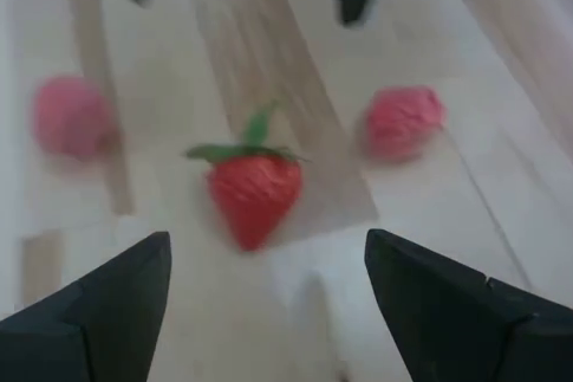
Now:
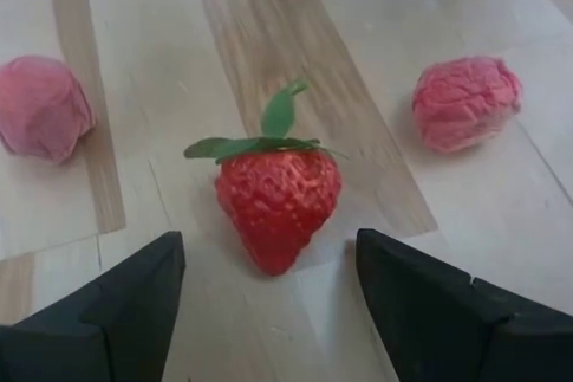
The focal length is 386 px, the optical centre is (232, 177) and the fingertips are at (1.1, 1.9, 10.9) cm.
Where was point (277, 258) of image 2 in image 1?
[251, 237]
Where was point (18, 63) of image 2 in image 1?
[54, 83]
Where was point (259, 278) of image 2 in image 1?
[238, 252]
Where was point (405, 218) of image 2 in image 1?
[354, 208]
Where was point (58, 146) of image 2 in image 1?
[84, 147]
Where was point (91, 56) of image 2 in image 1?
[105, 69]
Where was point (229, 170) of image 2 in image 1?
[218, 169]
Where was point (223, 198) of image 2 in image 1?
[213, 190]
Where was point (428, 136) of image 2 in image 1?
[376, 145]
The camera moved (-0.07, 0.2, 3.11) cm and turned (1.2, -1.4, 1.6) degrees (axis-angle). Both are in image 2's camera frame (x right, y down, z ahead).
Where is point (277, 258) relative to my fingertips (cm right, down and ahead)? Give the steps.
In image 1: (251, 237)
Lens distortion: small, but the point shifts too little to triangulate reliably
Estimated depth ≈ 10.0 cm
Right of the camera = (x − centre x) × depth / focal length = (277 − 232) × 10.0 / 386 = 1.2 cm
Down from the camera = (y − centre y) × depth / focal length = (258 − 177) × 10.0 / 386 = 2.1 cm
Offset = (right, down, depth) − fingertips = (1.2, 2.1, 10.0) − (1.1, 1.9, 10.9) = (0.1, 0.2, -0.9) cm
Between the fingers? yes
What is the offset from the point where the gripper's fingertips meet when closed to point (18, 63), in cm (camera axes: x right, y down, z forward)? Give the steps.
In image 1: (54, 83)
Lens distortion: small
With the camera's turn undone = (54, 83) rotated by (-1.2, 1.4, -1.6) degrees = (64, 97)
Disparity in x = 64 − 18 = 46 px
Pixels from centre = 64 − 232 = -168 px
Depth = (focal length × move right − pixels from centre × move ahead) / disparity = (386 × (-0.07) − (-168) × 3.11) / 46 = (-27.02 − (-522.48)) / 46 = 495.46 / 46 = 10.8 cm
Right of the camera = (x − centre x) × depth / focal length = (18 − 232) × 10.8 / 386 = -6.0 cm
Down from the camera = (y − centre y) × depth / focal length = (63 − 177) × 10.8 / 386 = -3.2 cm
Offset = (right, down, depth) − fingertips = (-6.0, -3.2, 10.8) − (1.1, 1.9, 10.9) = (-7.1, -5.1, -0.1) cm
Between the fingers? no
